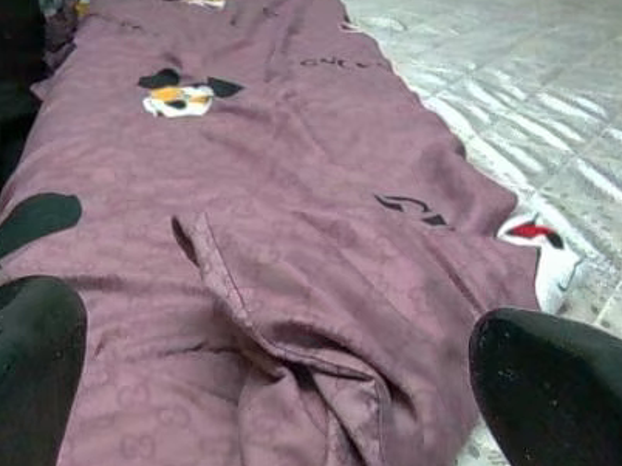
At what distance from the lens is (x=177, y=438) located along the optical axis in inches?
10.63

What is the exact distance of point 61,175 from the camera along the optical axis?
0.548 metres

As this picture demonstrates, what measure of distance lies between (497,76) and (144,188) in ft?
1.787

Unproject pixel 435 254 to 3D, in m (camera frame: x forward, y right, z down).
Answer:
(0.364, 0.069, 0.013)

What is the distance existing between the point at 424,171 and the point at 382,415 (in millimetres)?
334

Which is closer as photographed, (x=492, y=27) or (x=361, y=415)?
(x=361, y=415)

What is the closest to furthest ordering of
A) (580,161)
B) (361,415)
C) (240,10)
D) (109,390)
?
1. (361,415)
2. (109,390)
3. (580,161)
4. (240,10)

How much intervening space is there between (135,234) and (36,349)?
377mm

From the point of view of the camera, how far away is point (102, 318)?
1.169 ft

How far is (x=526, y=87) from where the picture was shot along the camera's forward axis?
0.830 m

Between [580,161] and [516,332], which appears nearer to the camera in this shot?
[516,332]

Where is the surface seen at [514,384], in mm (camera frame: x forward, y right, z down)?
(92, 29, 22)

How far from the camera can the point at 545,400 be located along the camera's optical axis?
0.275 ft

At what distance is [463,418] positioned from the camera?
292 mm

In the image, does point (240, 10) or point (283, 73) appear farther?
point (240, 10)

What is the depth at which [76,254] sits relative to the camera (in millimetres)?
417

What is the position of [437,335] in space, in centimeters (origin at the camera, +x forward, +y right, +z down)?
(29.3, 5.7, 4.7)

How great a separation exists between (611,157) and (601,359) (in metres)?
0.636

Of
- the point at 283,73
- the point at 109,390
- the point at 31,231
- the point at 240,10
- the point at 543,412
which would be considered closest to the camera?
the point at 543,412

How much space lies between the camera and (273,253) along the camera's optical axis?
11.04 inches

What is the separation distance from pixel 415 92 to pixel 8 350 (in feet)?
2.389

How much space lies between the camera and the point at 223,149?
60.3 centimetres
